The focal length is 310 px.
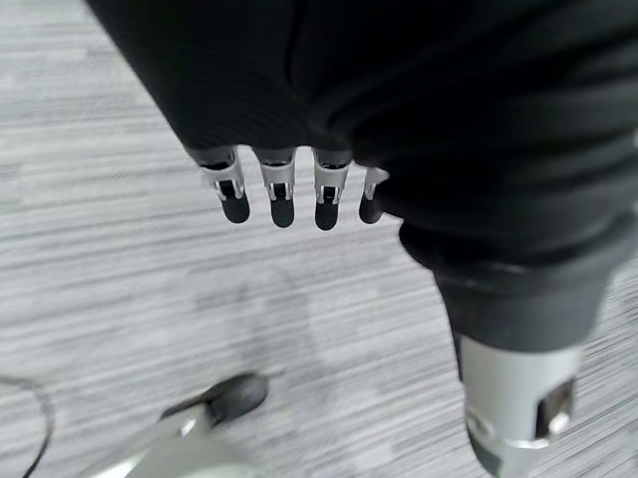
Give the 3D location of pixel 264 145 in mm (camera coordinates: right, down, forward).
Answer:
(-18, -34, 96)

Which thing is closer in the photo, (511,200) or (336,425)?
(511,200)

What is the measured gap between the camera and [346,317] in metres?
0.623

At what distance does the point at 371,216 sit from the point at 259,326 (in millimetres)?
444

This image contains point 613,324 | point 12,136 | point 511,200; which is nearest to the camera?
point 511,200

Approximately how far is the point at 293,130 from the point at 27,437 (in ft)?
2.140

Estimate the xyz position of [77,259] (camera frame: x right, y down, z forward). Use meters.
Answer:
(-0.407, 0.004, 0.514)

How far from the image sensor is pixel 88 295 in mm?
510

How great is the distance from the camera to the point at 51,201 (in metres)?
0.518

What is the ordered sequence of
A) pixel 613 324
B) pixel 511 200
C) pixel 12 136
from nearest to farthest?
1. pixel 511 200
2. pixel 12 136
3. pixel 613 324

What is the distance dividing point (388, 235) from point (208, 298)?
390 mm

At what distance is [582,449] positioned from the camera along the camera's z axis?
0.719m

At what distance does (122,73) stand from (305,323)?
595mm

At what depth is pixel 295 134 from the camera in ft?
0.296

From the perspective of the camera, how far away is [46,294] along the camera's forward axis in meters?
0.494

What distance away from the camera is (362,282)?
2.118 feet

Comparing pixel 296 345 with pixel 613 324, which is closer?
pixel 296 345

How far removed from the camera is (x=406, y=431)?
0.615 metres

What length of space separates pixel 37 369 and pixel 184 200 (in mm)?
350

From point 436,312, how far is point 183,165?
59.8cm

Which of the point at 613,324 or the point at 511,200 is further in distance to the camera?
the point at 613,324

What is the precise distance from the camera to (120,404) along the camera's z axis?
498 mm

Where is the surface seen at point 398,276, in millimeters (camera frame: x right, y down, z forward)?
(160, 43, 671)
